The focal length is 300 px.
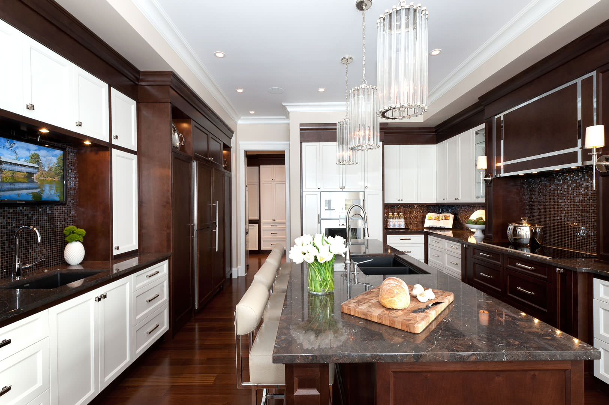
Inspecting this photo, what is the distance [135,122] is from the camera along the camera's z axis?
300 centimetres

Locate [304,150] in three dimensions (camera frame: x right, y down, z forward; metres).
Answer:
(0.01, -0.85, 4.96)

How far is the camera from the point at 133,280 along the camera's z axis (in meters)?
2.40

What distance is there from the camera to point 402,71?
1287mm

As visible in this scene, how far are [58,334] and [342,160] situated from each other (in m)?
2.59

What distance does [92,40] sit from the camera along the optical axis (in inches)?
91.7

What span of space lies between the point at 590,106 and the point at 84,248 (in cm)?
426

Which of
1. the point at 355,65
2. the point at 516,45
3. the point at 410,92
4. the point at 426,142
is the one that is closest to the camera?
the point at 410,92

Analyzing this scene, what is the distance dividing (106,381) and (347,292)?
180 cm

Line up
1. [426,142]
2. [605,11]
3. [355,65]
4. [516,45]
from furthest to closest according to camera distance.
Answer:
[426,142] > [355,65] > [516,45] > [605,11]

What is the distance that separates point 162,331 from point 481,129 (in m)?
4.47

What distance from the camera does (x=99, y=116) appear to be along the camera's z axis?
2.44 meters

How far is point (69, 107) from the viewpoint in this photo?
83.7 inches

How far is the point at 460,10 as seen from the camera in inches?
100

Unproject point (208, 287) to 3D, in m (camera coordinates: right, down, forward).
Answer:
(-1.31, 1.17, 4.15)

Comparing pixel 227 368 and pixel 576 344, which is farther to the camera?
pixel 227 368

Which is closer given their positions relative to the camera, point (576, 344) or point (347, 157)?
point (576, 344)

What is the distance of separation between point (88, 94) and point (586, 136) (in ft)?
12.4

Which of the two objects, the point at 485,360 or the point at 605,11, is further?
the point at 605,11

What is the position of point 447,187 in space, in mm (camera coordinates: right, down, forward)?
(2325, -243, 4938)

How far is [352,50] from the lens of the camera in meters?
3.22

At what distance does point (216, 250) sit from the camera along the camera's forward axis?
15.0 feet

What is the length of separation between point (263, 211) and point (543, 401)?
791cm
